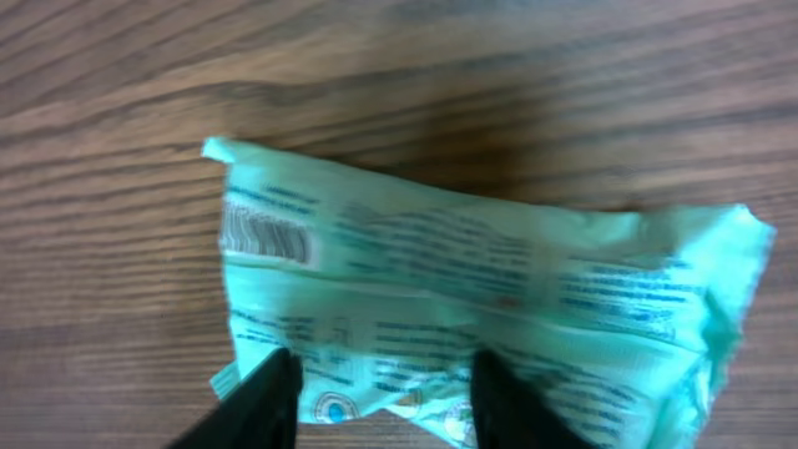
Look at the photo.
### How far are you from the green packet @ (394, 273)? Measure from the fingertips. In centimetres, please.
about 2.4 cm

